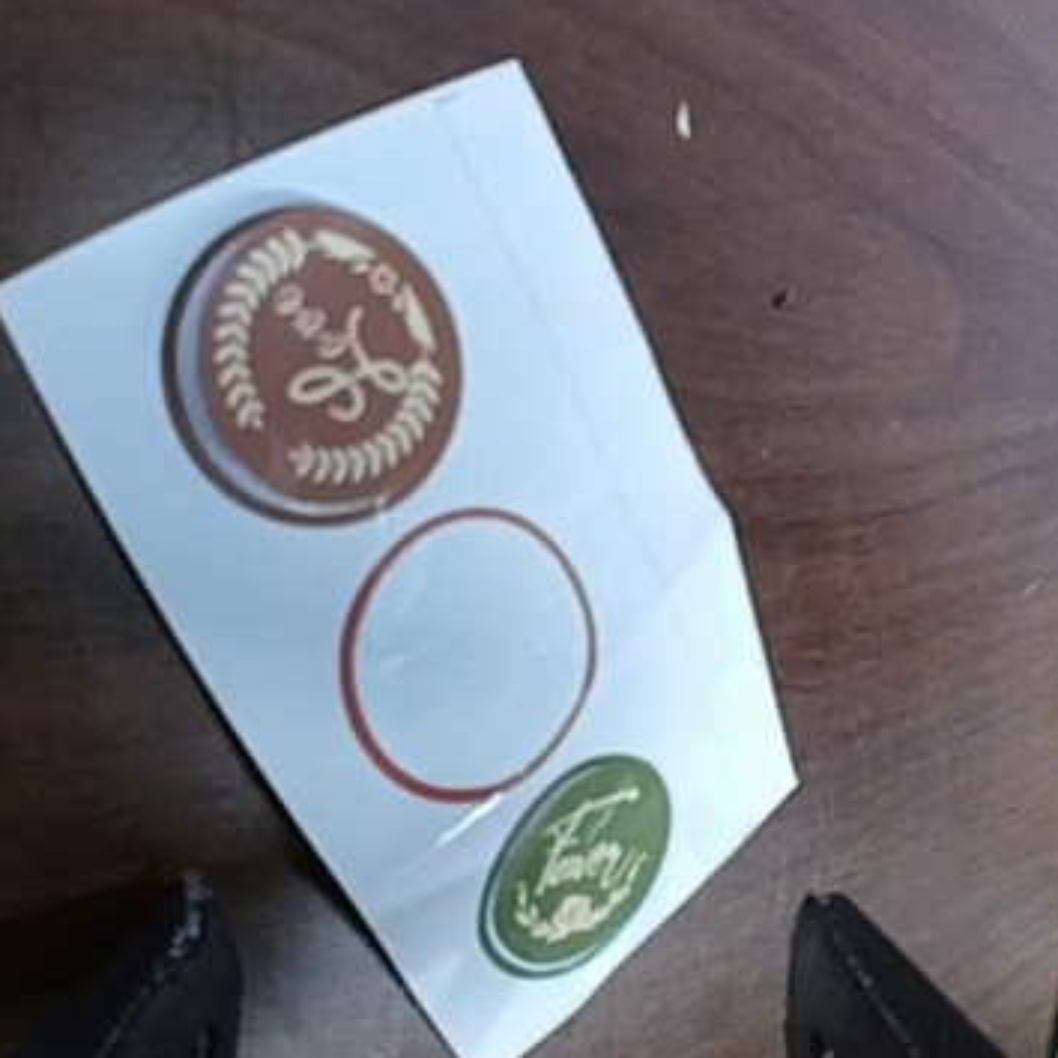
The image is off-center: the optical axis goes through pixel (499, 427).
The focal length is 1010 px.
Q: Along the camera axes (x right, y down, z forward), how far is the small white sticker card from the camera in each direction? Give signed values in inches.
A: (-0.4, 0.6, 4.2)
